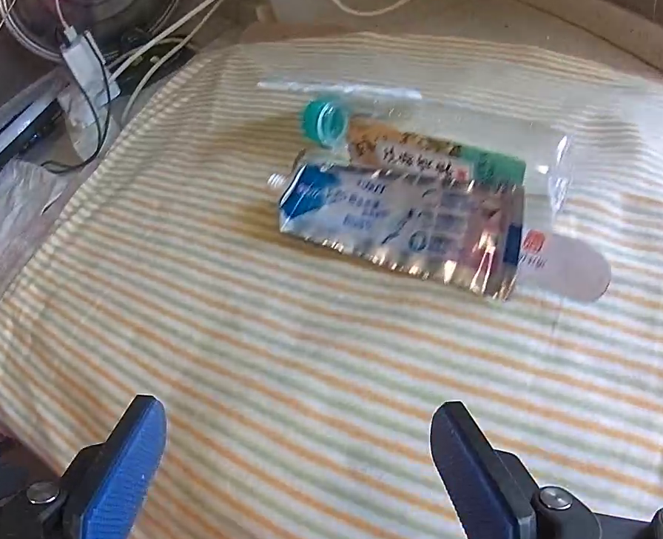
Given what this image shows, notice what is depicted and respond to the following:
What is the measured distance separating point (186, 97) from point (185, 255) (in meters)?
0.23

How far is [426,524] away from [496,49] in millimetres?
387

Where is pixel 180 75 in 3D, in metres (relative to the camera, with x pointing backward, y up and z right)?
(-0.469, 0.224, -0.169)

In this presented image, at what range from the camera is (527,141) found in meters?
0.28

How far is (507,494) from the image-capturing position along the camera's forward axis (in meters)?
0.07

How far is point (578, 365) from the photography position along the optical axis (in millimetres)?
192

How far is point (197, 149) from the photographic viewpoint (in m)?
0.38

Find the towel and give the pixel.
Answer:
[365, 397]

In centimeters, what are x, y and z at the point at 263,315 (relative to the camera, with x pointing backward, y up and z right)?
(-25.8, -2.6, -3.9)

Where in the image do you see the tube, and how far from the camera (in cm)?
(402,226), 26.0 cm

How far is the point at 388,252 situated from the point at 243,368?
4.07 inches

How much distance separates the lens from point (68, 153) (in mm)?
457

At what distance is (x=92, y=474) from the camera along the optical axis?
73mm

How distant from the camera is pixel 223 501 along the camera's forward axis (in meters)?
0.19

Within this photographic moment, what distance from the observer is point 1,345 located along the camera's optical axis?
0.978ft

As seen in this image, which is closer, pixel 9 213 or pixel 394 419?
pixel 394 419

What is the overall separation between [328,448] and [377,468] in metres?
0.03

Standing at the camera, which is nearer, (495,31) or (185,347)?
(185,347)

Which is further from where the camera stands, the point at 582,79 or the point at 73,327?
the point at 582,79
